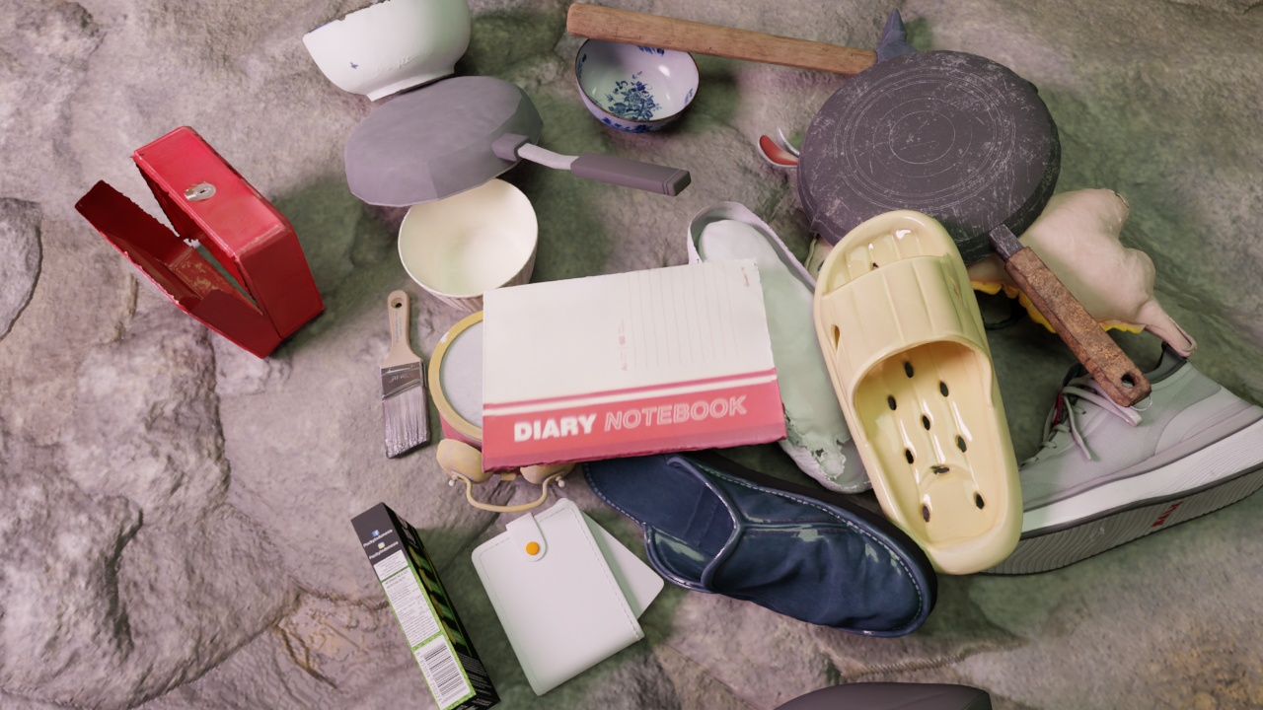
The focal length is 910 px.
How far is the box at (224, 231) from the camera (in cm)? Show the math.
Edge pixels: (134, 151), (312, 319)
True size across the view ~ 20.2 cm
Size in the image = sqrt((312 - 134)**2 + (319 - 151)**2) = 245 px
Depth = focal length * true size / size in the image = 910 * 20.2 / 245 = 75.0 cm
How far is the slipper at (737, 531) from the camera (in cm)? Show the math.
Edge pixels: (584, 475), (936, 599)
True size across the view ~ 25.5 cm
Size in the image = sqrt((936 - 584)**2 + (599 - 475)**2) = 373 px
Depth = focal length * true size / size in the image = 910 * 25.5 / 373 = 62.2 cm
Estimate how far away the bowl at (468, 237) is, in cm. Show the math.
Edge pixels: (397, 245), (537, 245)
True size across the view ~ 11.8 cm
Size in the image = 537 - 397 = 140 px
Depth = focal length * true size / size in the image = 910 * 11.8 / 140 = 76.7 cm
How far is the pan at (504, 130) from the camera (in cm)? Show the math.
Edge pixels: (349, 189), (690, 174)
True size across the view ~ 27.5 cm
Size in the image = sqrt((690 - 349)**2 + (189 - 174)**2) = 341 px
Depth = focal length * true size / size in the image = 910 * 27.5 / 341 = 73.4 cm
